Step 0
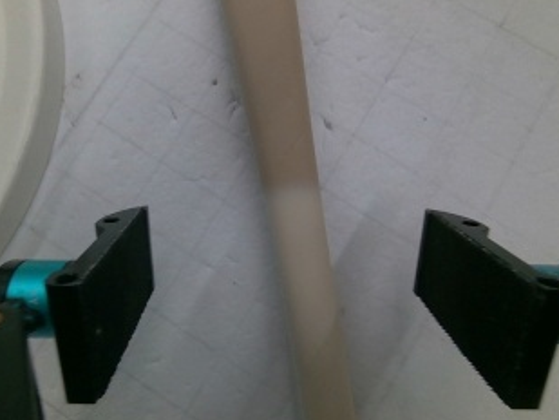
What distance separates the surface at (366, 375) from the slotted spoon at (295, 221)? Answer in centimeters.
5.0 centimeters.
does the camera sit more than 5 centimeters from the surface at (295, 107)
Yes.
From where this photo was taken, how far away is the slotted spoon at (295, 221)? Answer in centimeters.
11.7 centimeters.
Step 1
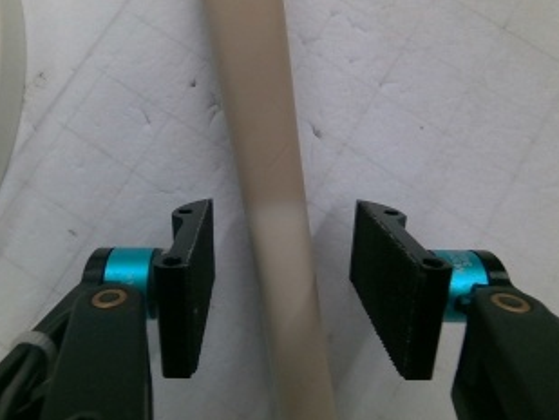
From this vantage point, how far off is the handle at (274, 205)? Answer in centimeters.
8.6 centimeters.
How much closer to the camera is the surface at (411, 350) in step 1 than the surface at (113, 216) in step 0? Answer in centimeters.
2.1 centimeters.
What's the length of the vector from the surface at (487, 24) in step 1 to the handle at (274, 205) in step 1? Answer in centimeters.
9.5 centimeters.
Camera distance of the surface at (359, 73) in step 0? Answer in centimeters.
13.1 centimeters.
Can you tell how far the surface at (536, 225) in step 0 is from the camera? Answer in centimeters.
12.9 centimeters.
